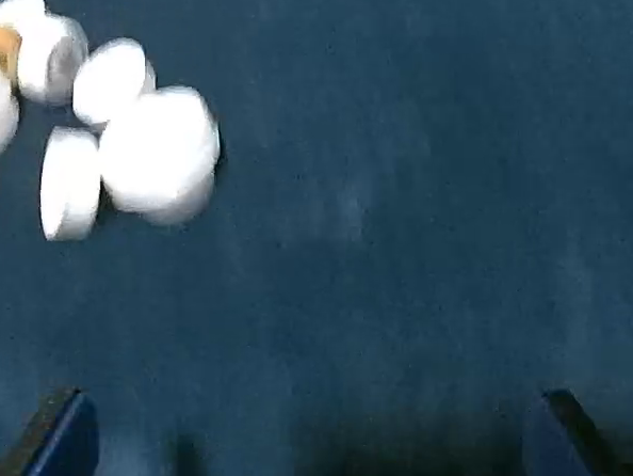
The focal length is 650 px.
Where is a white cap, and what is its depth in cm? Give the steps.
Position in the image: (71, 153)
Opposite edges: (70, 128), (70, 239)
Apparent span = 239 - 128 = 111 px
Physical span ≈ 3.4 cm
Distance from the camera = focal length · physical span / apparent span = 650 · 3.4 / 111 = 19.9 cm
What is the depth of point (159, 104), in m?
0.189
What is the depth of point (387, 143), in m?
0.180
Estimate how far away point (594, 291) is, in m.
0.147
